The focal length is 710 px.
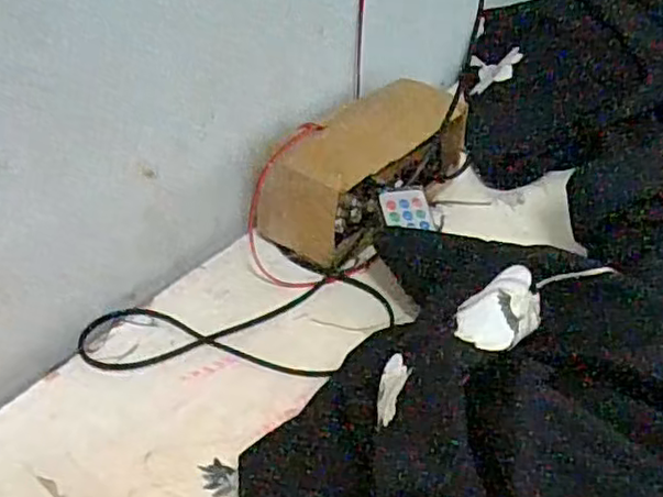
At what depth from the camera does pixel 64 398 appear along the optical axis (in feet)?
1.418

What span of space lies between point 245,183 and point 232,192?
0.58 inches

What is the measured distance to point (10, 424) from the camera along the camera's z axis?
0.417 m

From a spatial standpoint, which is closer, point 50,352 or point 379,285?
point 50,352

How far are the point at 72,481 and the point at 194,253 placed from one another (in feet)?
0.605

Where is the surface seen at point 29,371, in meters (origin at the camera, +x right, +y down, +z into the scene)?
(-0.185, 0.075, 0.449)

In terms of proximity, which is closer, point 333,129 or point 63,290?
point 63,290

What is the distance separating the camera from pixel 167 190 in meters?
0.486

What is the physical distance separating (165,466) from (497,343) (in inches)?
7.88

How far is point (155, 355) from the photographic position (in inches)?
18.34

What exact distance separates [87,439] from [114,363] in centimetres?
5.6

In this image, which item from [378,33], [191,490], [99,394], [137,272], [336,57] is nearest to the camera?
[191,490]

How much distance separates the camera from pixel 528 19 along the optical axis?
0.732m

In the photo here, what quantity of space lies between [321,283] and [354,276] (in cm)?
2.6

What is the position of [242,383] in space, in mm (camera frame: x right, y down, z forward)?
(-56, 85, 456)

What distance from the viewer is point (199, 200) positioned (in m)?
0.511

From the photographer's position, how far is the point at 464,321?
340 mm

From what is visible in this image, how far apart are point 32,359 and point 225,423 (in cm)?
12.6

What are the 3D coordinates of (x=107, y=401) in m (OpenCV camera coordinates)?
(-0.133, 0.091, 0.433)

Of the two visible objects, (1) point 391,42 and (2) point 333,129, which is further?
(1) point 391,42

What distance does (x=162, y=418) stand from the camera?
428 millimetres

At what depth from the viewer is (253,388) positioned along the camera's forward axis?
454 mm

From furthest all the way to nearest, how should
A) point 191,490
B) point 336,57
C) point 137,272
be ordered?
1. point 336,57
2. point 137,272
3. point 191,490
